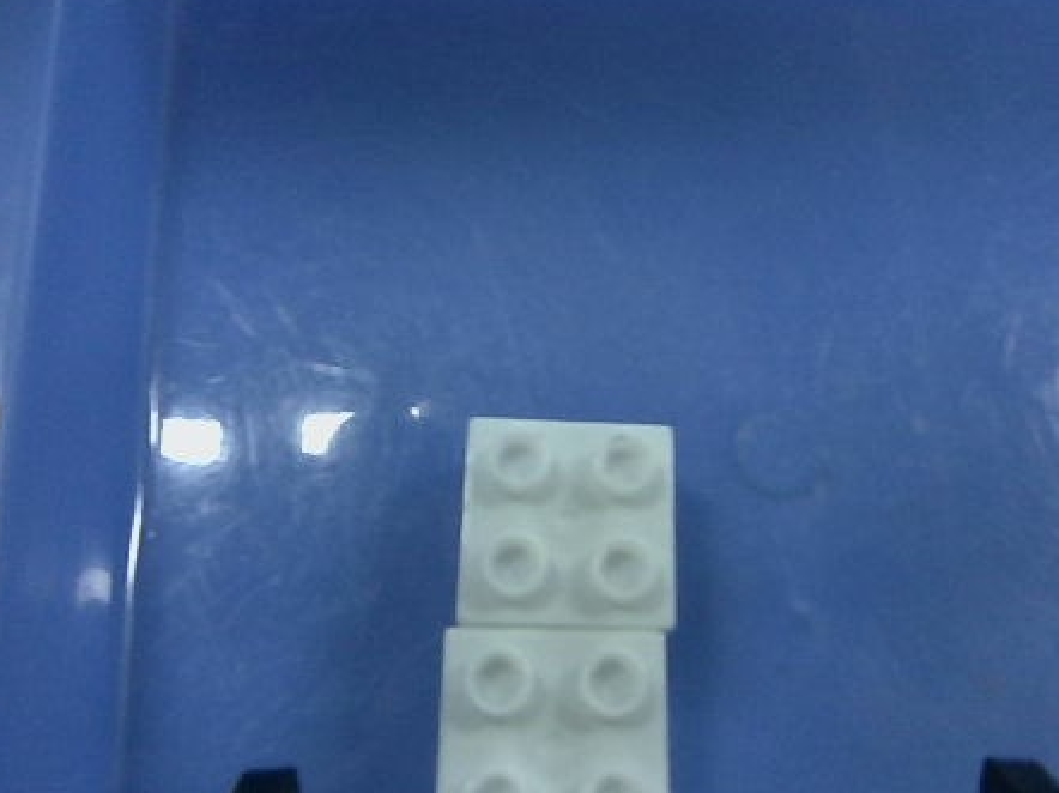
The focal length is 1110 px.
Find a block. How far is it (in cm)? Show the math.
Location: (554, 715)
Edges: (439, 748), (667, 748)
Span in the image = 667 − 439 = 228 px
Actual span ≈ 3.1 cm
Distance from the camera = focal length × actual span / span in the image = 1110 × 3.1 / 228 = 15.1 cm
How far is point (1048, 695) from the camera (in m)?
0.179
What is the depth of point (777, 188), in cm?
21.5
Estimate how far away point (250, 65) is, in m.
0.220
